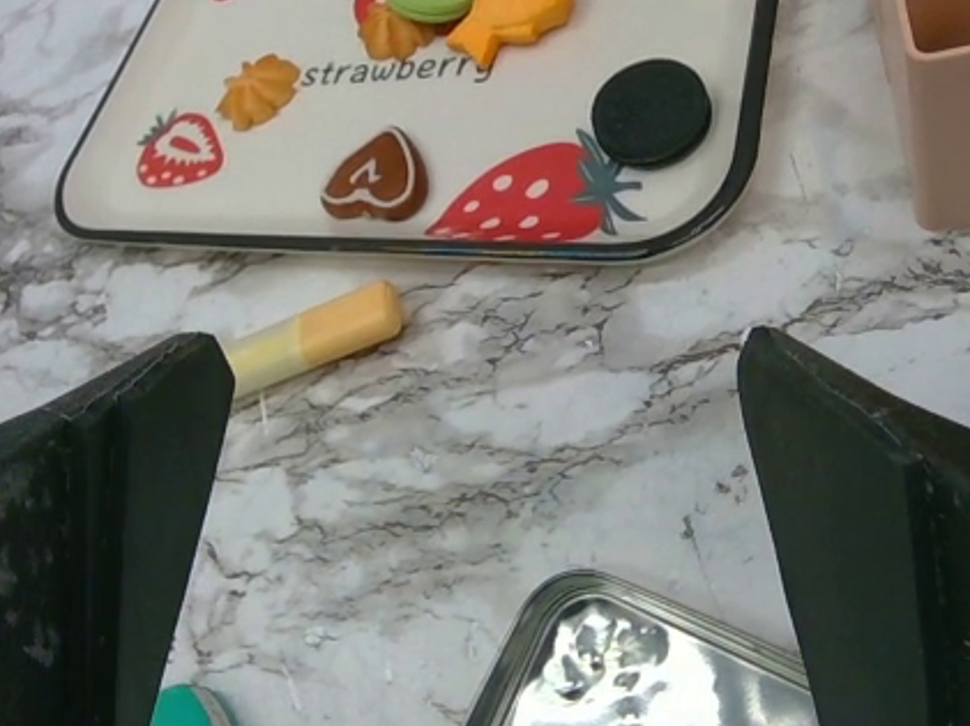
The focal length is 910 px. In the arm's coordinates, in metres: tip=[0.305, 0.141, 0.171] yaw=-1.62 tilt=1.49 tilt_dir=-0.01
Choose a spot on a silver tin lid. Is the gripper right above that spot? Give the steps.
Silver tin lid: at (664, 694)
Going straight down, the gripper lands at: (696, 583)
Error right in the picture ≈ -0.013 m
Error up in the picture ≈ -0.030 m
Picture right, in the arm's axes = (cos(yaw), sin(yaw)) = (cos(-1.62), sin(-1.62)) = (-0.049, -0.999)
Picture up, in the arm's axes = (-sin(yaw), cos(yaw)) = (0.999, -0.049)
Move = error right × picture right + error up × picture up = -0.013 × (-0.049, -0.999) + (-0.030) × (0.999, -0.049) = (-0.029, 0.014) m
Target = tip + move = (0.305, 0.141) + (-0.029, 0.014) = (0.276, 0.155) m
Length of the move = √((-0.029)² + 0.014²) = 0.032 m
Lined up (within 0.02 m)? 0.032 ≥ 0.02, so no
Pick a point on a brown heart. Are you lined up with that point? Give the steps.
Brown heart: at (374, 174)
Going straight down, the gripper lands at: (696, 583)
Error right in the picture ≈ -0.112 m
Error up in the picture ≈ 0.175 m
Picture right, in the arm's axes = (cos(yaw), sin(yaw)) = (cos(-1.62), sin(-1.62)) = (-0.049, -0.999)
Picture up, in the arm's axes = (-sin(yaw), cos(yaw)) = (0.999, -0.049)
Move = error right × picture right + error up × picture up = -0.112 × (-0.049, -0.999) + 0.175 × (0.999, -0.049) = (0.180, 0.103) m
Target = tip + move = (0.305, 0.141) + (0.180, 0.103) = (0.485, 0.244) m
Length of the move = √(0.180² + 0.103²) = 0.207 m
Lined up (within 0.02 m)? 0.207 ≥ 0.02, so no
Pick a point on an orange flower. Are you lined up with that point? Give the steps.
Orange flower: at (259, 91)
Going straight down, the gripper lands at: (696, 583)
Error right in the picture ≈ -0.185 m
Error up in the picture ≈ 0.252 m
Picture right, in the arm's axes = (cos(yaw), sin(yaw)) = (cos(-1.62), sin(-1.62)) = (-0.049, -0.999)
Picture up, in the arm's axes = (-sin(yaw), cos(yaw)) = (0.999, -0.049)
Move = error right × picture right + error up × picture up = -0.185 × (-0.049, -0.999) + 0.252 × (0.999, -0.049) = (0.261, 0.172) m
Target = tip + move = (0.305, 0.141) + (0.261, 0.172) = (0.566, 0.313) m
Length of the move = √(0.261² + 0.172²) = 0.313 m
Lined up (within 0.02 m)? 0.313 ≥ 0.02, so no
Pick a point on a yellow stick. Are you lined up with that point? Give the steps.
Yellow stick: at (312, 335)
Going straight down, the gripper lands at: (696, 583)
Error right in the picture ≈ -0.132 m
Error up in the picture ≈ 0.101 m
Picture right, in the arm's axes = (cos(yaw), sin(yaw)) = (cos(-1.62), sin(-1.62)) = (-0.049, -0.999)
Picture up, in the arm's axes = (-sin(yaw), cos(yaw)) = (0.999, -0.049)
Move = error right × picture right + error up × picture up = -0.132 × (-0.049, -0.999) + 0.101 × (0.999, -0.049) = (0.107, 0.127) m
Target = tip + move = (0.305, 0.141) + (0.107, 0.127) = (0.412, 0.268) m
Length of the move = √(0.107² + 0.127²) = 0.166 m
Lined up (within 0.02 m)? 0.166 ≥ 0.02, so no
